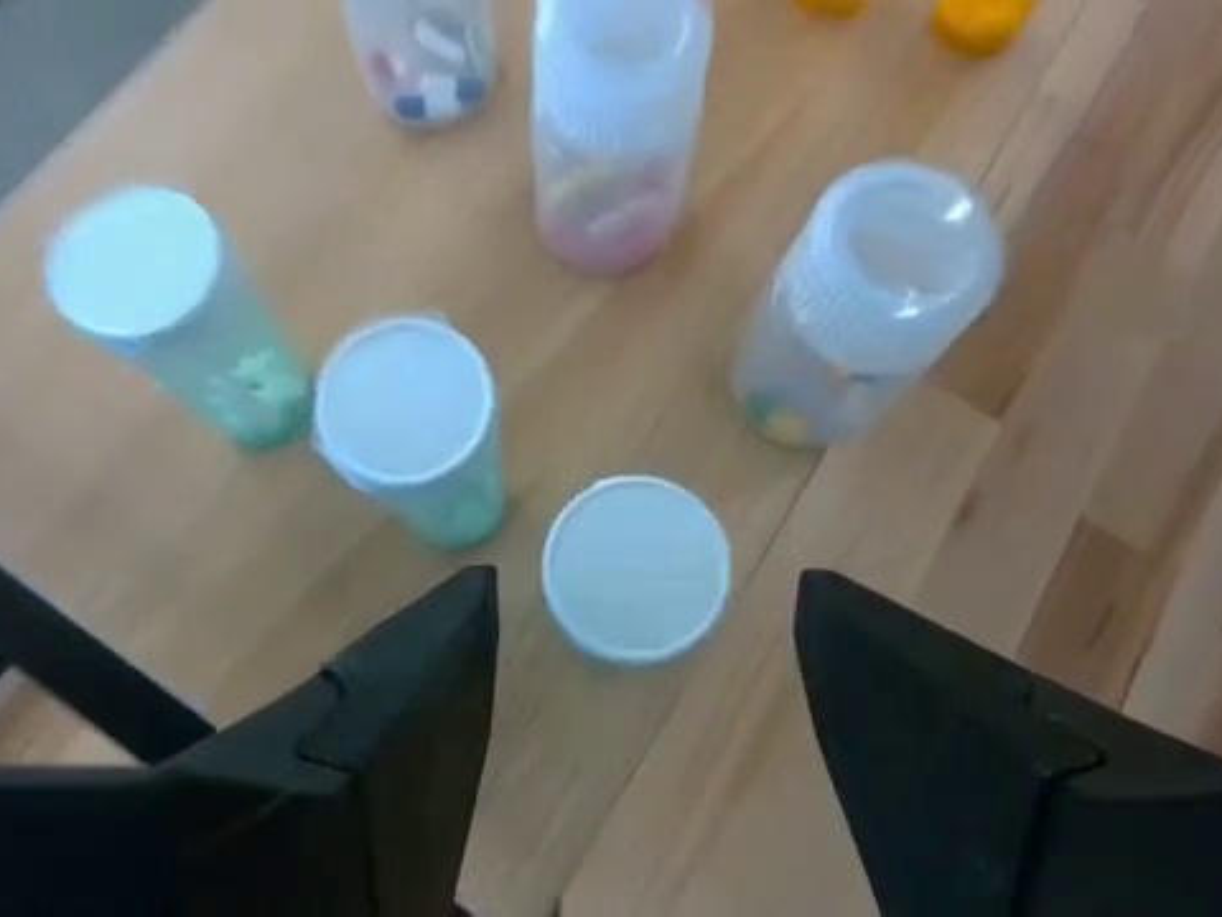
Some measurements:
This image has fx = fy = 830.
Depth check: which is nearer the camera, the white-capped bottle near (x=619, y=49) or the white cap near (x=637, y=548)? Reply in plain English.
When the white-capped bottle near (x=619, y=49) and the white cap near (x=637, y=548) are compared by distance to the camera, the closer is the white cap.
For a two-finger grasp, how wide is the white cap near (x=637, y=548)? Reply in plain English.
Edge to edge, the white cap near (x=637, y=548) spans 2.6 centimetres.
